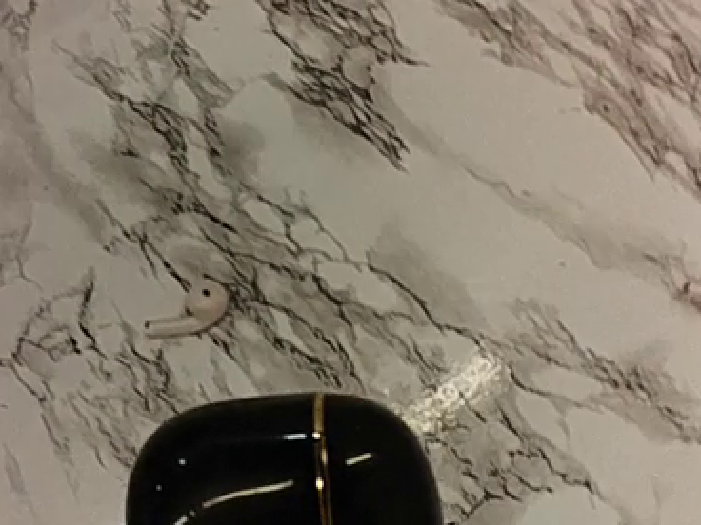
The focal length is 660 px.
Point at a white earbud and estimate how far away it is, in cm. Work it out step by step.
Pixel: (208, 301)
Opposite edges: (163, 337), (225, 287)
Size in the image = sqrt((225 - 163)^2 + (337 - 287)^2) = 80 px
Physical size ≈ 3.0 cm
Distance from the camera = focal length * physical size / size in the image = 660 * 3.0 / 80 = 24.8 cm
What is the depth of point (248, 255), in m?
0.254
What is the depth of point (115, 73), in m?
0.290
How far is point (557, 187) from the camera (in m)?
0.266
